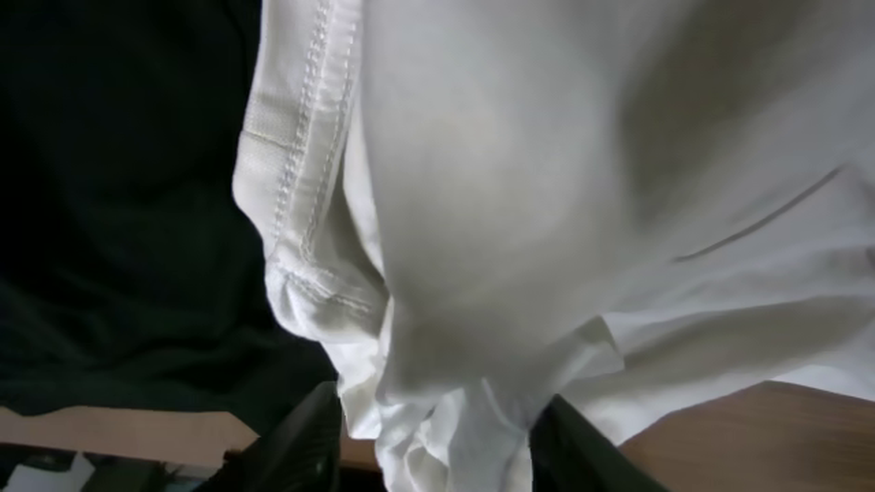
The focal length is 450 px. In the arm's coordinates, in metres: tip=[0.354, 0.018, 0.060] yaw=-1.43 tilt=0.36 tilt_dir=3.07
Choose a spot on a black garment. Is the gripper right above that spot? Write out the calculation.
Black garment: pixel (138, 327)
Where the gripper would land: (453, 195)
Error right in the picture ≈ -0.147 m
Error up in the picture ≈ -0.088 m
Picture right, in the arm's axes = (cos(yaw), sin(yaw)) = (cos(-1.43), sin(-1.43)) = (0.140, -0.990)
Picture up, in the arm's axes = (-sin(yaw), cos(yaw)) = (0.990, 0.140)
Move = error right × picture right + error up × picture up = -0.147 × (0.140, -0.990) + (-0.088) × (0.990, 0.140) = (-0.108, 0.133) m
Goal = tip + move = (0.354, 0.018) + (-0.108, 0.133) = (0.246, 0.151) m
Distance to move = √((-0.108)² + 0.133²) = 0.171 m
Lined up (within 0.02 m)? 0.171 ≥ 0.02, so no
